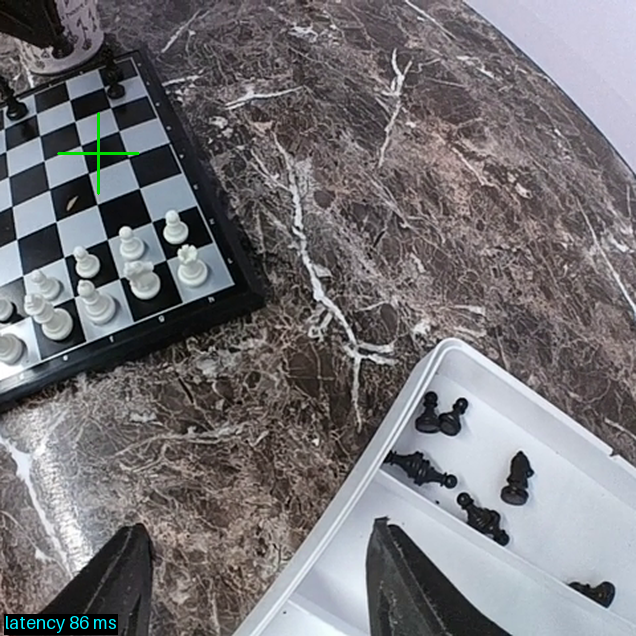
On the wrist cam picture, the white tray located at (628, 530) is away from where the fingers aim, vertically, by 14 centimeters down.
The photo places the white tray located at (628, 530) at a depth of 22 centimeters.
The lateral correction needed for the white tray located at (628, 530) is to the right.
